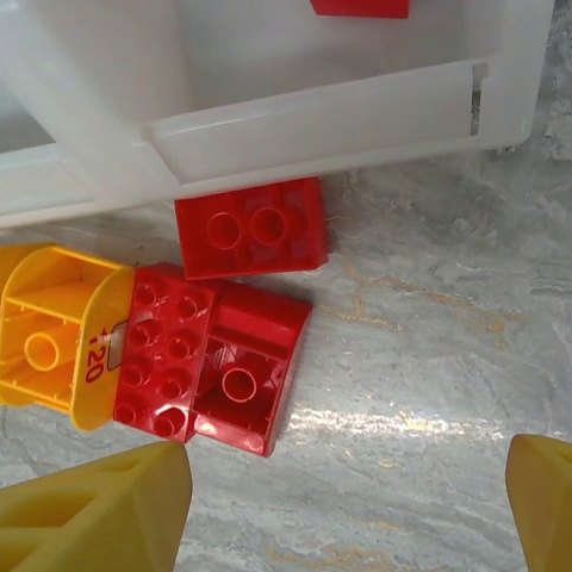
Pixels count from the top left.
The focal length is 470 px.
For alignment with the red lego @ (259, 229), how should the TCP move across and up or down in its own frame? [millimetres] left 29 mm, then up 22 mm
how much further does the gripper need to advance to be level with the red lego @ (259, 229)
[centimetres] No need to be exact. 8 cm
